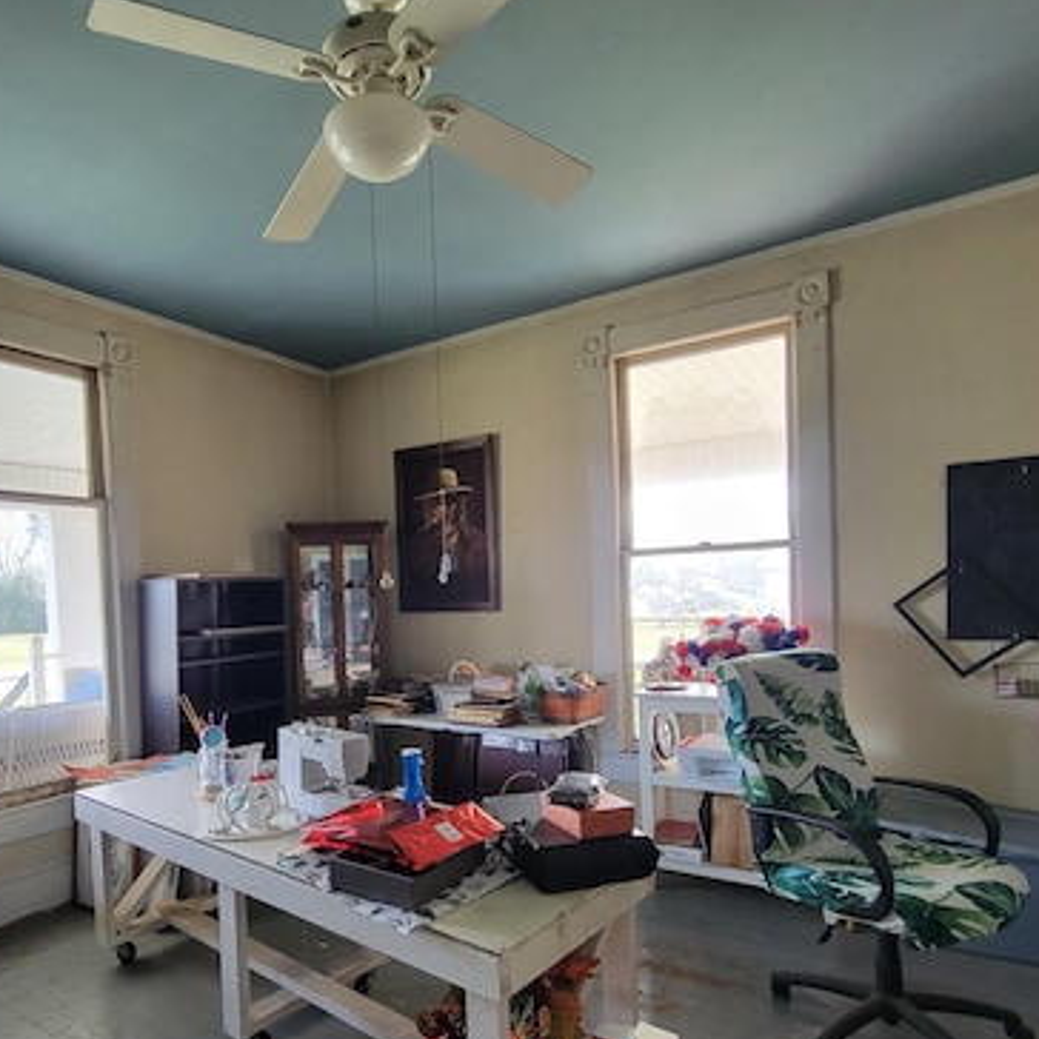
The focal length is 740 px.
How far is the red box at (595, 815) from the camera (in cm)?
170.9
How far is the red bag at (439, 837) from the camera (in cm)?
170.9
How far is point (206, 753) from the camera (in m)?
2.439
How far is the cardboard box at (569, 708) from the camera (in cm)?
355.3
